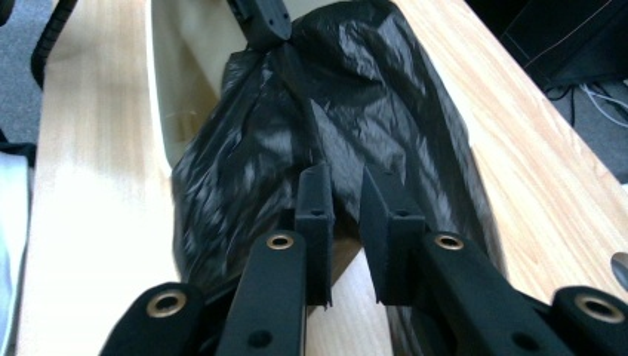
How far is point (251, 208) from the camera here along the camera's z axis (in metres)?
0.107

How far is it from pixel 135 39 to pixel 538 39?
1.552 m

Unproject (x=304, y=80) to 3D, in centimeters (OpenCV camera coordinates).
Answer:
(-0.4, -4.5, 15.1)

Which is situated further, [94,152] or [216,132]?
[94,152]

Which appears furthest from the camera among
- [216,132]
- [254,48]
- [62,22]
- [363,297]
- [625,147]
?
[625,147]

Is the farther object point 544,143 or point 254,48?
point 544,143

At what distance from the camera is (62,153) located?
0.887 ft

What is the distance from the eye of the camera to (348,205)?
119 millimetres

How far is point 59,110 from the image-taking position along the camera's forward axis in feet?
0.954

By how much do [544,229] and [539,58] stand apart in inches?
52.82

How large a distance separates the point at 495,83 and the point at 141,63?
0.449 metres

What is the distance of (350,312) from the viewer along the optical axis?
0.250m

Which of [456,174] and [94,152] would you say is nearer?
[456,174]

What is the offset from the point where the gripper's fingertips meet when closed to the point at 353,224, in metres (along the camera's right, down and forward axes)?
(0.006, 0.011, 0.006)

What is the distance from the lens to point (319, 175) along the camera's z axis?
96 mm

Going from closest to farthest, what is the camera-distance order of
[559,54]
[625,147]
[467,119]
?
1. [467,119]
2. [559,54]
3. [625,147]

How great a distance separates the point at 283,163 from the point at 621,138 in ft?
6.547

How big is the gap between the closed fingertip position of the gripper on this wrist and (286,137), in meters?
0.031

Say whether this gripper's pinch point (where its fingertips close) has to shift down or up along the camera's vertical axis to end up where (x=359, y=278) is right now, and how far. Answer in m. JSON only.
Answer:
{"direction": "down", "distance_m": 0.076}

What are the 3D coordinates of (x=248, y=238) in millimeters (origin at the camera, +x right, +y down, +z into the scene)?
(-21, 19, 103)

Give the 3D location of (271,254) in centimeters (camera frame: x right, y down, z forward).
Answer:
(-0.9, 1.6, 6.6)

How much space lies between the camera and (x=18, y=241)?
0.267 meters

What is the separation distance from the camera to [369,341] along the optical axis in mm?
241

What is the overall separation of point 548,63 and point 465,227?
160.1 cm

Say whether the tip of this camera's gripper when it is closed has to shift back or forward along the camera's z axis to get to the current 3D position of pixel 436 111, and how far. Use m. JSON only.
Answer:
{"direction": "forward", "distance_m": 0.035}

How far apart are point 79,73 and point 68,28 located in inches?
2.76

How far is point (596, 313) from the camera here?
0.172ft
